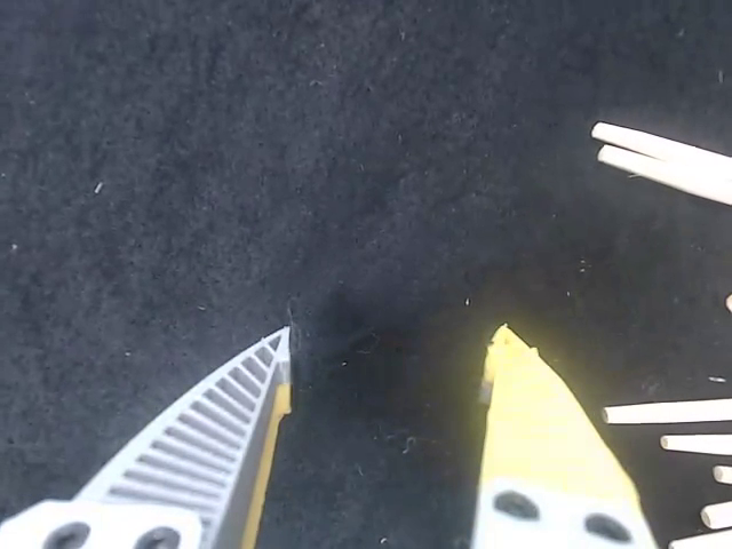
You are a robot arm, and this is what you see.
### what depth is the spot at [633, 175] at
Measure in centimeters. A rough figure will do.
The spot at [633, 175] sits about 13 centimeters away.

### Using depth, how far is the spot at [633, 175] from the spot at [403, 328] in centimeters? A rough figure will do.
Looks like 7 centimeters.

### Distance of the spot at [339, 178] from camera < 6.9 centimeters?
no

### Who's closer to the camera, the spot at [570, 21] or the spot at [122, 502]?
The spot at [122, 502], it seems.

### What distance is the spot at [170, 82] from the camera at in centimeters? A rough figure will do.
About 13 centimeters.

